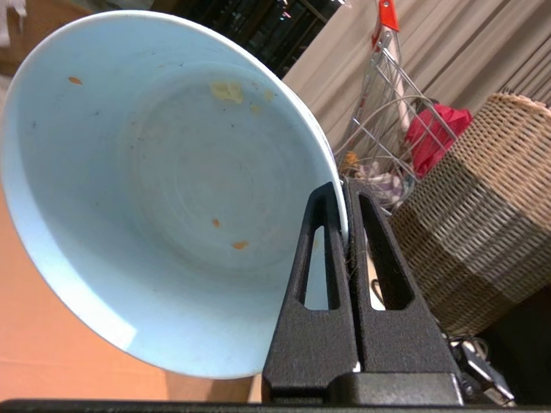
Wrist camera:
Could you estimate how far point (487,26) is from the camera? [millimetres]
1273 mm

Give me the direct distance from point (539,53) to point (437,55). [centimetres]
34.9 cm

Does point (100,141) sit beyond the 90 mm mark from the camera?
yep

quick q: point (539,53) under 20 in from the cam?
nope

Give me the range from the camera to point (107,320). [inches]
5.8 in

